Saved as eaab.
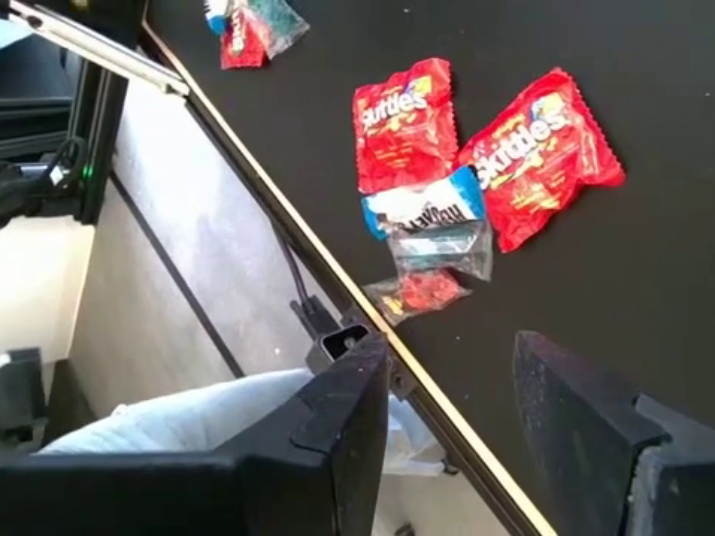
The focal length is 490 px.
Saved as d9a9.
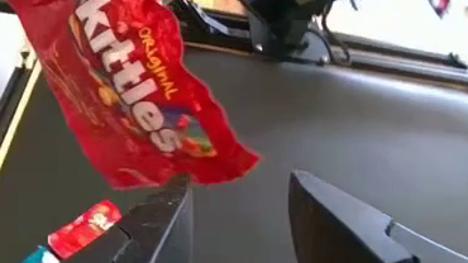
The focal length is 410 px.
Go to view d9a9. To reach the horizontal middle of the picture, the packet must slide right.
